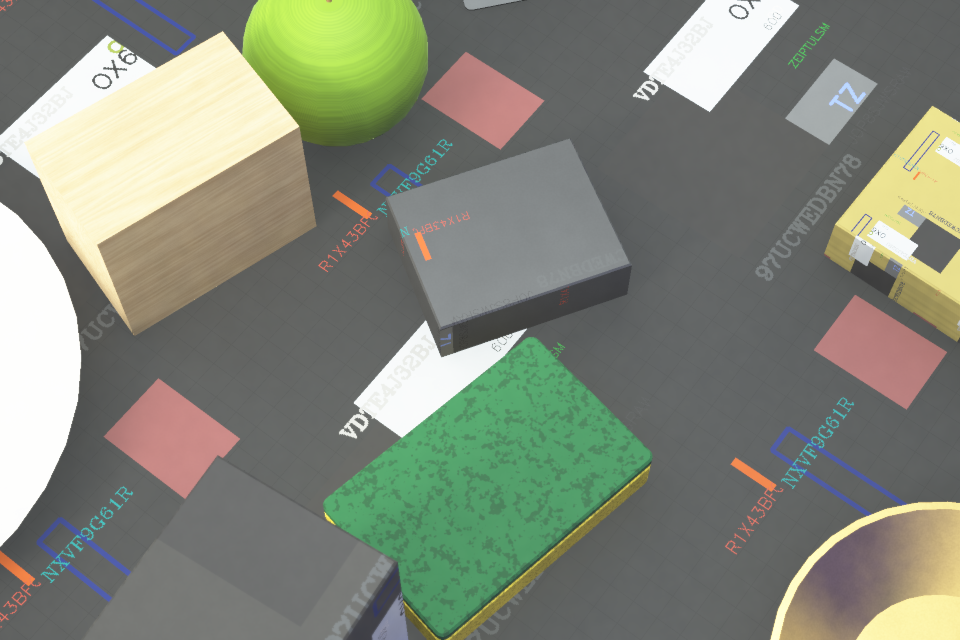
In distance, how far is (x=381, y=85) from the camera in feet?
2.334

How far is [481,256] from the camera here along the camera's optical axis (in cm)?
70.5

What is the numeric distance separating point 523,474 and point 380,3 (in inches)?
8.33

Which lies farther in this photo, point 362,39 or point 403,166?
point 403,166

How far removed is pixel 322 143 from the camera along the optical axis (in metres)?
0.735

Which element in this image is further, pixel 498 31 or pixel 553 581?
pixel 498 31

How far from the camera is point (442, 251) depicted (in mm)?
706

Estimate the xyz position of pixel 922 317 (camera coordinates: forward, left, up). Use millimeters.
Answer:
(721, -192, 1)

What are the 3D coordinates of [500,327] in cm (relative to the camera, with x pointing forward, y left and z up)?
(70.9, -0.9, -0.3)

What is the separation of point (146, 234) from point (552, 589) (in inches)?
8.49

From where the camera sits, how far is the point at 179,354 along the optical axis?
71.5cm

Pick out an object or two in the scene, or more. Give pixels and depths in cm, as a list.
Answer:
- sponge (491, 489): 65.9 cm

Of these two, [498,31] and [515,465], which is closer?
[515,465]

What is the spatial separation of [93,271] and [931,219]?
360 millimetres

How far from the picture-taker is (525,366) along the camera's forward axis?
26.92 inches

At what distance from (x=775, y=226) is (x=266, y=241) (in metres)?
0.226

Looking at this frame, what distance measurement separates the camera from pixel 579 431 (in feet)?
2.200

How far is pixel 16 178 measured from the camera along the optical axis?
29.76 inches
